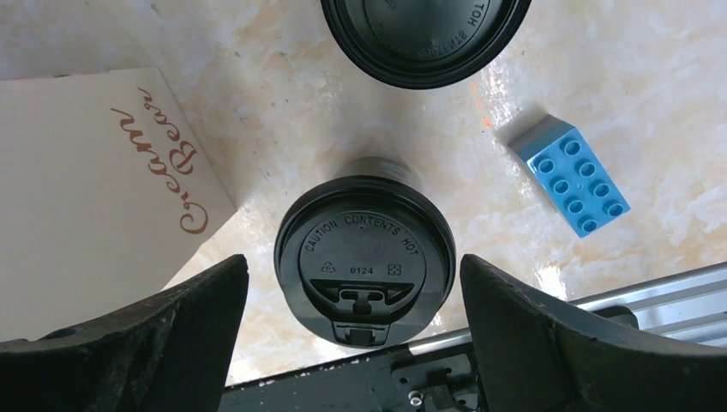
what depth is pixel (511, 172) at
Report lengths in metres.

~0.252 meters

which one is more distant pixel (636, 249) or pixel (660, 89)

pixel (636, 249)

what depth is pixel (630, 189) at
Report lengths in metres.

~0.249 meters

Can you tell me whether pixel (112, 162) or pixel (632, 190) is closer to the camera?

pixel (112, 162)

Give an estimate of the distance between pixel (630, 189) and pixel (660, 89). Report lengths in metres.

~0.065 meters

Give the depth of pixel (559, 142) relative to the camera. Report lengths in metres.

~0.205 meters

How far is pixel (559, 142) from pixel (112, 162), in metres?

~0.237 meters

